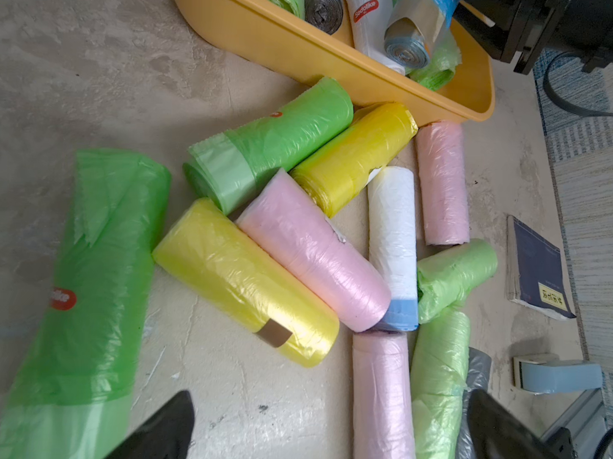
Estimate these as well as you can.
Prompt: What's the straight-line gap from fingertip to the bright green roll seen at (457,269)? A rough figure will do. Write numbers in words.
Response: Twenty-three centimetres

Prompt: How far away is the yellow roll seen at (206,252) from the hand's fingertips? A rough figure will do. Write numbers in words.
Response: Eleven centimetres

